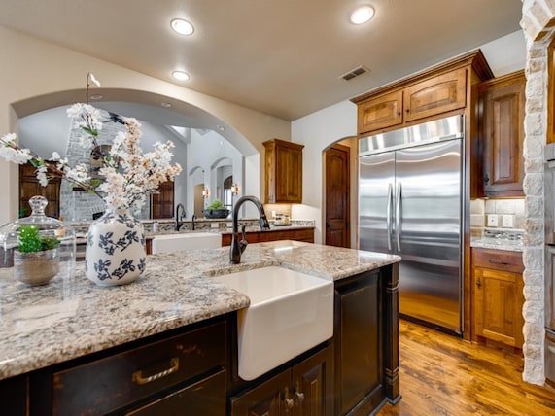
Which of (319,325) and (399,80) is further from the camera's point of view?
(399,80)

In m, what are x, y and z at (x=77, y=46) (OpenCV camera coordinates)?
(-2.06, -1.67, 2.59)

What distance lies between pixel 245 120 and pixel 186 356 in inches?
155

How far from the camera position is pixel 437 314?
2.57 m

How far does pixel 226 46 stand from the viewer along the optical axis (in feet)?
8.70

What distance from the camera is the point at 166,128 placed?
8.89 m

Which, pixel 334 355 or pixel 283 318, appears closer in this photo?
pixel 283 318

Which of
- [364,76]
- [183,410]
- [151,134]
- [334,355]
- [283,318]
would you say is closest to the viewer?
[183,410]

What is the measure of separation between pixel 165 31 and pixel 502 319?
3928 millimetres

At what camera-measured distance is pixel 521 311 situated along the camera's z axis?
2133mm

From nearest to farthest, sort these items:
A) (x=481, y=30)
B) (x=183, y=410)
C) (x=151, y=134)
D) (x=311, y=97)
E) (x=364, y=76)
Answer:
(x=183, y=410)
(x=481, y=30)
(x=364, y=76)
(x=311, y=97)
(x=151, y=134)

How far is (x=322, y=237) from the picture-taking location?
14.8ft

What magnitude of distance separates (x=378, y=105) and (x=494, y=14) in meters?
1.14

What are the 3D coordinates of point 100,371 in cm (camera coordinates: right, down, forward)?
(-44, 41, 63)

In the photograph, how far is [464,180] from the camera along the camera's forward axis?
241 centimetres

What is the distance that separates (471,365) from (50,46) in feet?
15.8

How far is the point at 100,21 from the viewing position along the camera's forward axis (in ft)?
7.42

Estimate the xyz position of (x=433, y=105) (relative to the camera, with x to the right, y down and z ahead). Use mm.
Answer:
(1556, -1030, 2623)

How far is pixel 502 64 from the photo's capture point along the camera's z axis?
8.61 feet

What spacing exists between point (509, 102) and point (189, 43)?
3.09 metres

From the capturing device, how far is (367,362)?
59.4 inches

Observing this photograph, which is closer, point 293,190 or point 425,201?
point 425,201

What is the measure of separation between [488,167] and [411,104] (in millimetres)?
963
